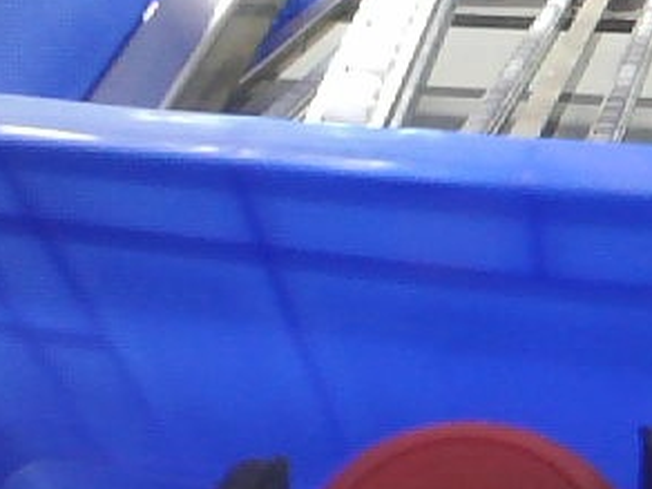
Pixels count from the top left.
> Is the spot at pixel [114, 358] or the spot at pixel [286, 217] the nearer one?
That would be the spot at pixel [286, 217].
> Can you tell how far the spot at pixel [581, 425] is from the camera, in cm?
The depth is 27.2 centimetres.
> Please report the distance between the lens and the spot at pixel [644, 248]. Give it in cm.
Depth: 21.8 centimetres.
